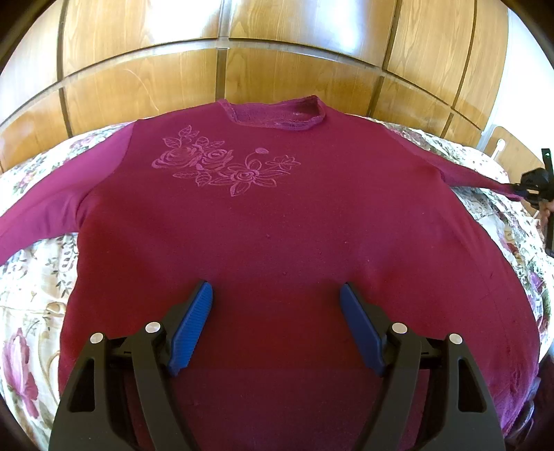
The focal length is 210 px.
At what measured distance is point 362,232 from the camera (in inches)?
5.66

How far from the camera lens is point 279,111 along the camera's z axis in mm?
267

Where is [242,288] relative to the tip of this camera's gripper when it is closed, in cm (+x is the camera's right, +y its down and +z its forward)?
(-1.8, -0.4, -1.9)

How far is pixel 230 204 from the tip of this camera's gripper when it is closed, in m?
0.07

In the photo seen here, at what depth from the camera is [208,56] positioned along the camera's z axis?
0.30m

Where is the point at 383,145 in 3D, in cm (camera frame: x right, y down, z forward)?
(14.0, -11.3, 23.9)

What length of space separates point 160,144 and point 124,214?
10.0cm

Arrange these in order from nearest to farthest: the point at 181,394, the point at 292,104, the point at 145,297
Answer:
the point at 181,394 → the point at 145,297 → the point at 292,104

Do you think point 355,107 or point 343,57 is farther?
point 355,107

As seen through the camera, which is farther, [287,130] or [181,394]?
[287,130]

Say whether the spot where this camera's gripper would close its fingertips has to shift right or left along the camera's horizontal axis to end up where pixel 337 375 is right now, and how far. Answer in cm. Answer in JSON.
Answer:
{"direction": "right", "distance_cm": 3.0}

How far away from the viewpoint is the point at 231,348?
0.294 feet

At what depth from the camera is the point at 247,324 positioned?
0.10 m

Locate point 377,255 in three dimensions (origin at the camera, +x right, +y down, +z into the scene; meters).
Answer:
(0.070, 0.016, 0.135)

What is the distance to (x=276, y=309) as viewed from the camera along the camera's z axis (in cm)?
10.6

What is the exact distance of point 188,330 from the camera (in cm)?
7.4

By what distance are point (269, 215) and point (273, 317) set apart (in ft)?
0.22

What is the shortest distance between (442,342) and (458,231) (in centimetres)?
16.5

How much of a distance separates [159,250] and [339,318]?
0.366ft

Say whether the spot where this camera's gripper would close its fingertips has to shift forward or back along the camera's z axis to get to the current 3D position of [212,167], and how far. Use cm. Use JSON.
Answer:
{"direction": "forward", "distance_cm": 4.2}

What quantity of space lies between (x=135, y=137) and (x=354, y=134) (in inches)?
10.62

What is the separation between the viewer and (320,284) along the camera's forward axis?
0.387 feet

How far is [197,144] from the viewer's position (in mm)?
194

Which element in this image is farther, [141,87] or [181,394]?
[141,87]

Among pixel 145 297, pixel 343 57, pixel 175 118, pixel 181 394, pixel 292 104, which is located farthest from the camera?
pixel 343 57

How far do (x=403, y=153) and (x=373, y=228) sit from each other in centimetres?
17.0

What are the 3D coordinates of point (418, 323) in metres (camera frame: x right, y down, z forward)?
(0.090, 0.058, 0.105)
